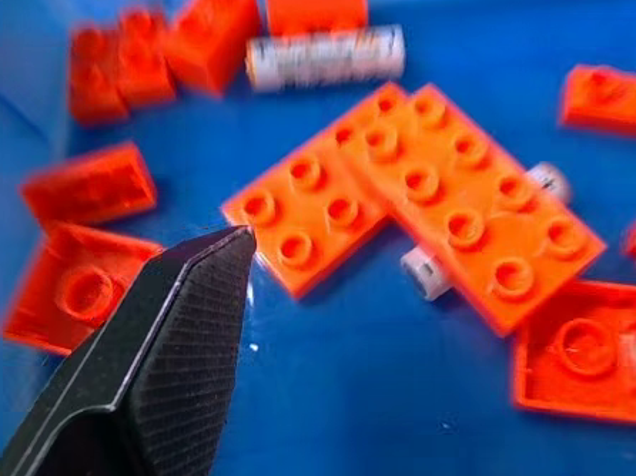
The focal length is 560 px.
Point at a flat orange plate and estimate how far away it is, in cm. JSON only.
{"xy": [447, 200], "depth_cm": 14.4}
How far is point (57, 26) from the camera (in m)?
0.184
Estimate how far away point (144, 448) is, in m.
0.061
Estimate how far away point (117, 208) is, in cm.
16.3
